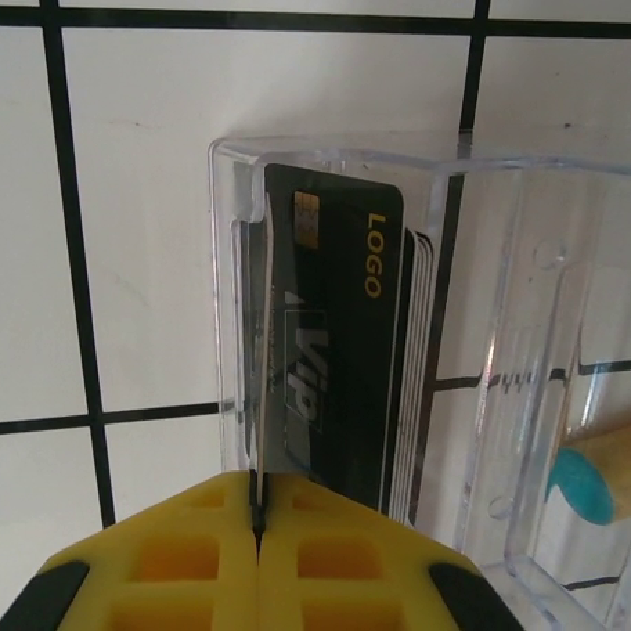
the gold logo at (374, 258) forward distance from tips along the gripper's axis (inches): 1.1
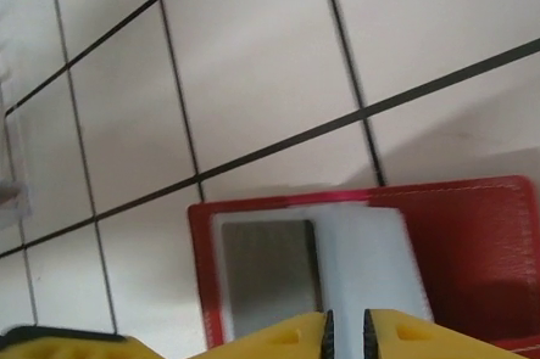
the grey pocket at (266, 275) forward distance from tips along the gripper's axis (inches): 3.5
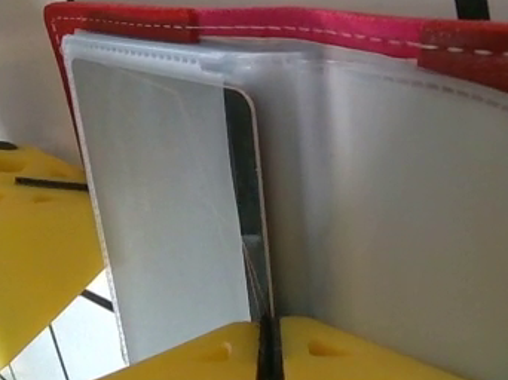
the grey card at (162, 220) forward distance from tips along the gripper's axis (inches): 0.9
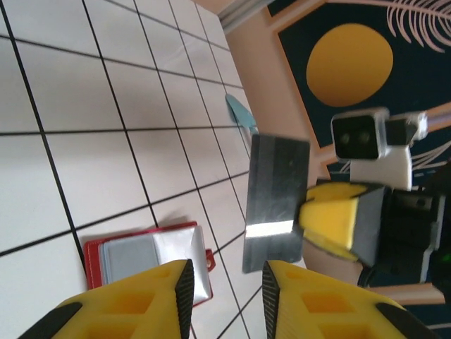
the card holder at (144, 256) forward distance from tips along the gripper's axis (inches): 6.7
